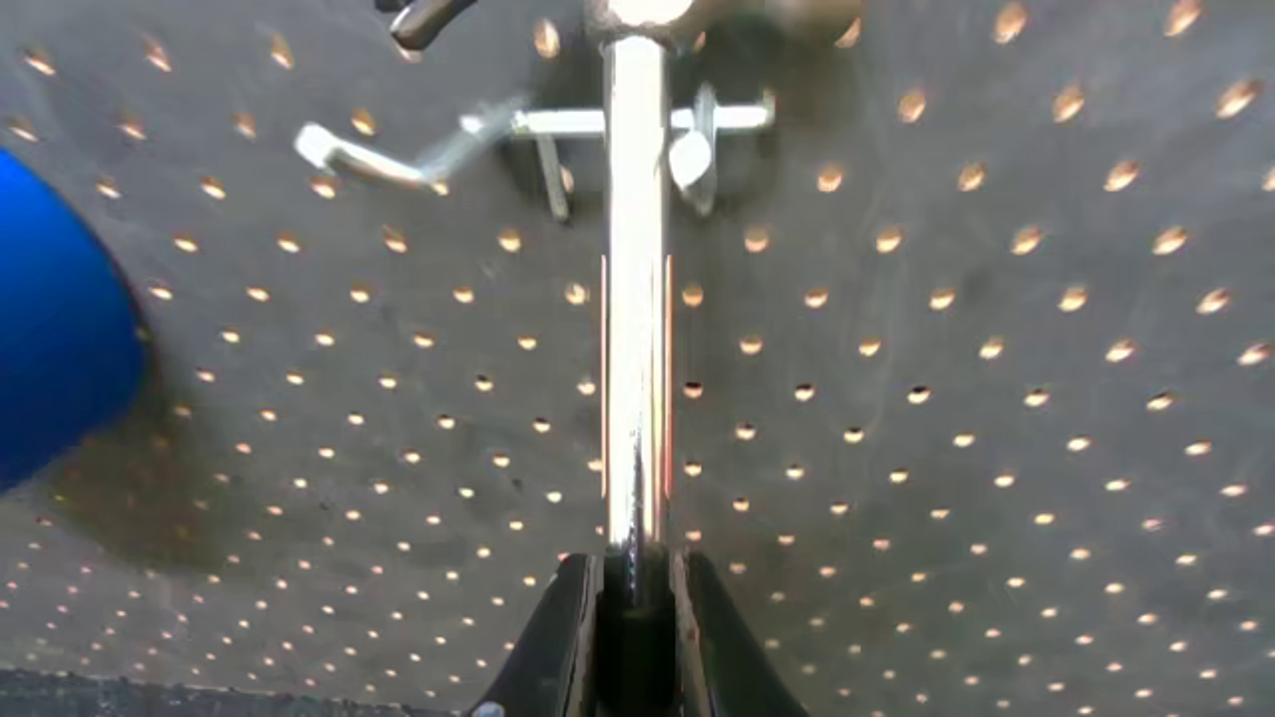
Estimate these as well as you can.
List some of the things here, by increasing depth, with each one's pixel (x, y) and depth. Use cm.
1. metal pegboard hook: [451, 150], 13.4 cm
2. blue plastic object: [72, 357], 15.8 cm

